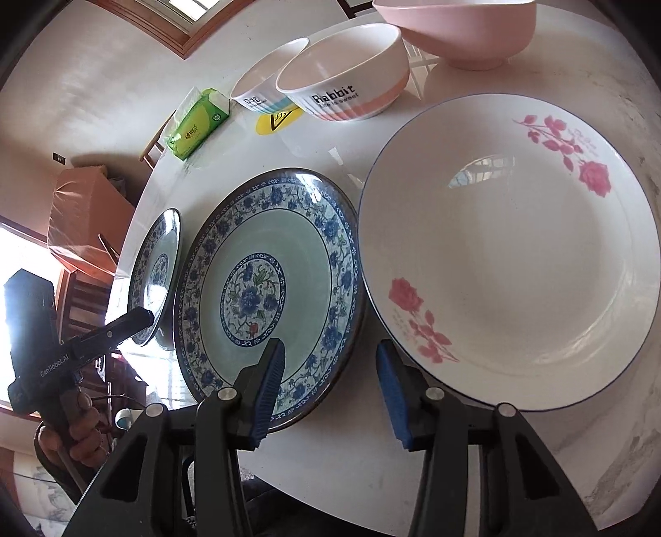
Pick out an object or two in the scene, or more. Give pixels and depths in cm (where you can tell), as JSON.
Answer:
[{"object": "white rose plate", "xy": [508, 256], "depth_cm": 10.6}, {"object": "cardboard box", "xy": [83, 215]}, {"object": "plain pink bowl", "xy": [459, 29]}]

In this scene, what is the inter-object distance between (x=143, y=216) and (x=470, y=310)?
653 millimetres

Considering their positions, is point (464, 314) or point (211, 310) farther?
point (211, 310)

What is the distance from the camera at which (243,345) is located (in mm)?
175

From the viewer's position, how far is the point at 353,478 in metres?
0.11

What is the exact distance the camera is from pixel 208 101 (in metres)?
0.32

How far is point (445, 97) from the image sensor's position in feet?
0.49

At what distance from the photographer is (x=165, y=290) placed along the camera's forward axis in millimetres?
274

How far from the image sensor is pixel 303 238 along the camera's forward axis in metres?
0.17

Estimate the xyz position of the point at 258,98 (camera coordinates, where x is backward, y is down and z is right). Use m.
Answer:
(-0.202, -0.185, -0.072)

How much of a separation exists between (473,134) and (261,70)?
28.0 centimetres

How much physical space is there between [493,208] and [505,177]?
0.081 ft

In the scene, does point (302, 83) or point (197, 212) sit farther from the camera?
point (197, 212)

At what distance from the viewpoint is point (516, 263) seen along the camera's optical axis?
0.10 metres

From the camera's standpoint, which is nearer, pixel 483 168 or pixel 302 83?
pixel 483 168

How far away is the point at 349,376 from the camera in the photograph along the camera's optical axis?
13.4 cm

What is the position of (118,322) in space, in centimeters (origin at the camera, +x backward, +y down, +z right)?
(-14.3, 3.2, -16.1)

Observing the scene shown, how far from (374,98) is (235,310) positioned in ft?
0.61
